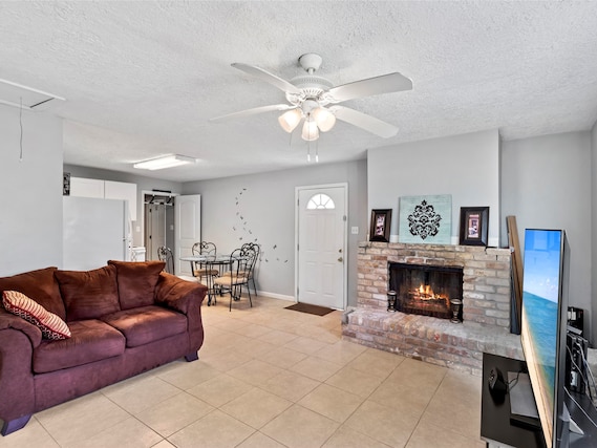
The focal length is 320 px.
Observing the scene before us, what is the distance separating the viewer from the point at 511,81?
7.47 ft

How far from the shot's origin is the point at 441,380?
2.89 meters

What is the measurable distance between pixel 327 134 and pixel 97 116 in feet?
7.66

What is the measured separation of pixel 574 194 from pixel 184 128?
419 centimetres

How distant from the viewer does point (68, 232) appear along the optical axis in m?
3.58

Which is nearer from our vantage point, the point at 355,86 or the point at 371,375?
the point at 355,86

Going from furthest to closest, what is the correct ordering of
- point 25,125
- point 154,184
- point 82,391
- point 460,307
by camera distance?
point 154,184
point 460,307
point 25,125
point 82,391

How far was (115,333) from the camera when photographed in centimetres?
262

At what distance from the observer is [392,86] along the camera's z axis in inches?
65.6

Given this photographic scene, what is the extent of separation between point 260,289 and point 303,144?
3270 mm

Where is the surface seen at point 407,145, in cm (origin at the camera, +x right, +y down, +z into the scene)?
(134, -97, 395)

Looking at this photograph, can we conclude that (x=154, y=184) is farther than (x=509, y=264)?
Yes

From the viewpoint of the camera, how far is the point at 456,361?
10.2ft

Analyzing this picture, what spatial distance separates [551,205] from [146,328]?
170 inches

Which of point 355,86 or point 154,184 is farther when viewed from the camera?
point 154,184

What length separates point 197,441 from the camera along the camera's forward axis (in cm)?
202

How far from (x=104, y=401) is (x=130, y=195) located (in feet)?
14.3

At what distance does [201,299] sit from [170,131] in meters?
1.86

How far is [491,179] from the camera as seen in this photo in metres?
3.45

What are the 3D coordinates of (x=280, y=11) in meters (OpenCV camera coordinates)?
(-0.09, -1.02, 1.53)

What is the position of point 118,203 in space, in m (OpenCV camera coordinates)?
(-2.32, -0.27, 4.08)

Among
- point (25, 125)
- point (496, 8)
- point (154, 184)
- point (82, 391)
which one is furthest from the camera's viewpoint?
point (154, 184)

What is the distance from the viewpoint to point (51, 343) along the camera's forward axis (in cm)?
228
